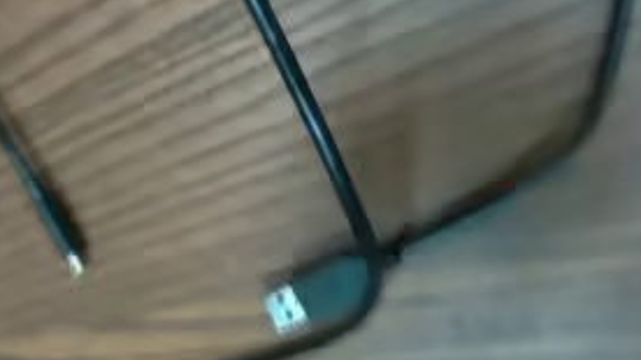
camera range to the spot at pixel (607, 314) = 8.9 in
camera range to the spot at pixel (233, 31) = 9.4 in
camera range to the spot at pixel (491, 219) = 9.0 in
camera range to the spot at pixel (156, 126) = 9.9 in
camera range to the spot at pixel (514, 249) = 9.0 in
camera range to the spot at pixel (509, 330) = 9.3 in
